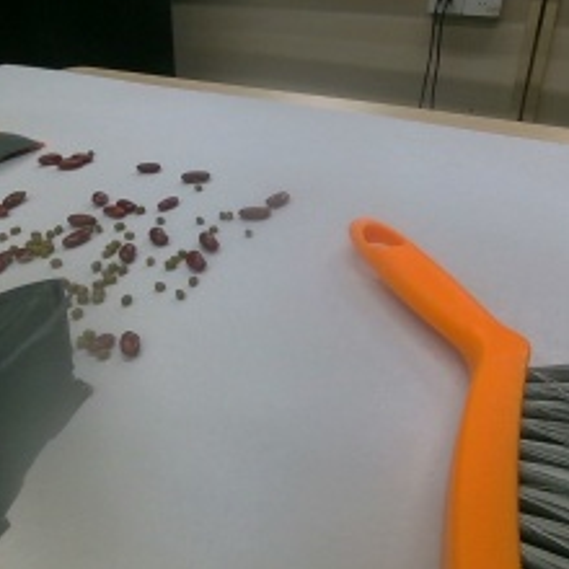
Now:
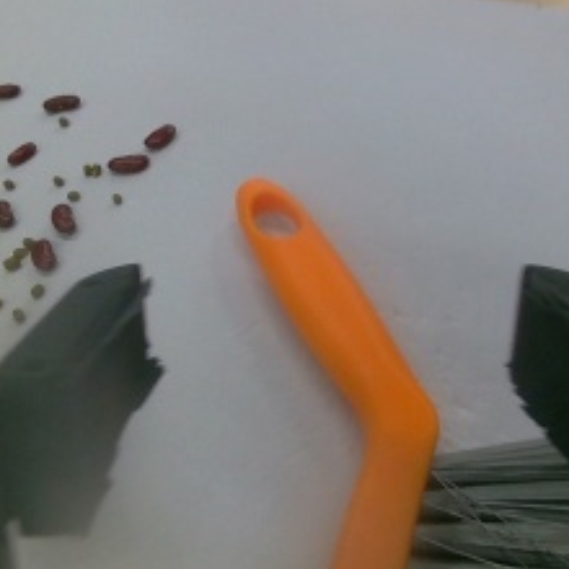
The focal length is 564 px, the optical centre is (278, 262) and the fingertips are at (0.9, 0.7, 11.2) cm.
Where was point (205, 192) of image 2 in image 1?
[317, 232]
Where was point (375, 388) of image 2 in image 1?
[476, 331]
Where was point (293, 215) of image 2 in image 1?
[395, 238]
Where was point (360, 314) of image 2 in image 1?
[457, 290]
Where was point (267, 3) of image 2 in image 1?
[349, 130]
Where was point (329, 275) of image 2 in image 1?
[430, 268]
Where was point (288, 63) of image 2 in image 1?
[371, 163]
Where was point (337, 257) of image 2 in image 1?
[433, 260]
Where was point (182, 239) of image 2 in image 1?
[303, 257]
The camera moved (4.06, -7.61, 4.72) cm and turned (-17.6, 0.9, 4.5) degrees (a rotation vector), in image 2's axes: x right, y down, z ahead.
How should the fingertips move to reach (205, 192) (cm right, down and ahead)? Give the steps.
Match in image 1: (317, 232)
Lens distortion: small
Without the rotation = (317, 232) rotated by (17.6, -0.9, -4.5) degrees = (301, 47)
Shift in y = 47 - 192 = -145 px
Pixels from centre = 47 - 262 = -215 px
Depth = (focal length * move down - pixels from centre * move ahead) / shift = (564 * (-7.61) - (-215) * 4.72) / (-145) = (-4292.04 - (-1014.8)) / (-145) = -3277.24 / (-145) = 22.6 cm
Right of the camera = (x - centre x) * depth / focal length = (205 - 278) * 22.6 / 564 = -2.9 cm
Down from the camera = (y - centre y) * depth / focal length = (192 - 262) * 22.6 / 564 = -2.8 cm
From the fingertips = (right, down, depth) - fingertips = (-2.9, -2.8, 22.6) - (0.9, 0.7, 11.2) = (-3.8, -3.5, 11.4) cm
Between the fingers? no
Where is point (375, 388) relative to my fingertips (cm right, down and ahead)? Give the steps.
Match in image 1: (476, 331)
Lens distortion: small
Without the rotation = (476, 331) rotated by (17.6, -0.9, -4.5) degrees = (467, 141)
Shift in y = 141 - 388 = -247 px
Pixels from centre = 141 - 262 = -121 px
Depth = (focal length * move down - pixels from centre * move ahead) / shift = (564 * (-7.61) - (-121) * 4.72) / (-247) = (-4292.04 - (-571.12)) / (-247) = -3720.92 / (-247) = 15.1 cm
Right of the camera = (x - centre x) * depth / focal length = (375 - 278) * 15.1 / 564 = 2.6 cm
Down from the camera = (y - centre y) * depth / focal length = (388 - 262) * 15.1 / 564 = 3.4 cm
From the fingertips = (right, down, depth) - fingertips = (2.6, 3.4, 15.1) - (0.9, 0.7, 11.2) = (1.7, 2.7, 3.9) cm
Between the fingers? no
